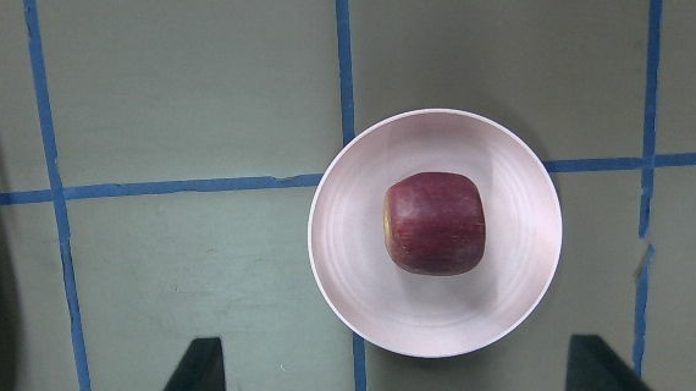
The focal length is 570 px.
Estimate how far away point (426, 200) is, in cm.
39.0
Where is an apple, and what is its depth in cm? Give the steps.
Pixel: (434, 214)
Edges: (434, 172), (434, 274)
Apparent size = 274 - 172 = 102 px
Physical size ≈ 7.2 cm
Depth = focal length × physical size / apparent size = 570 × 7.2 / 102 = 40.2 cm
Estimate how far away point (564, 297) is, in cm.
48.3
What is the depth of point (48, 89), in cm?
45.1
